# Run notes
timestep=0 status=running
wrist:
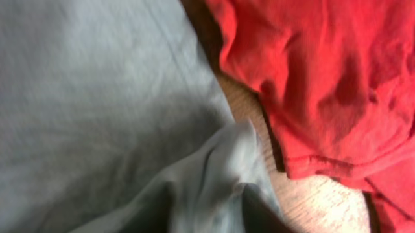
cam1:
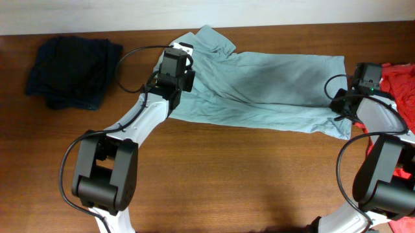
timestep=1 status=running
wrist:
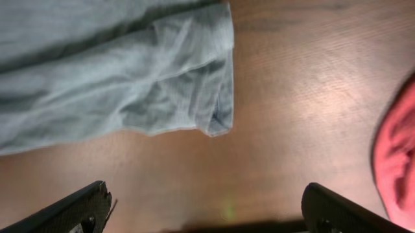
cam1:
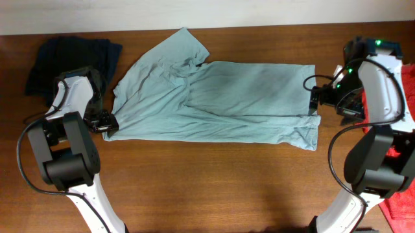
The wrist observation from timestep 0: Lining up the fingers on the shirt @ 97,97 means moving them 7.3 centimetres left and 2.4 centimetres up.
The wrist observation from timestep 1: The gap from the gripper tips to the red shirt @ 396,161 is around 26.8 centimetres.
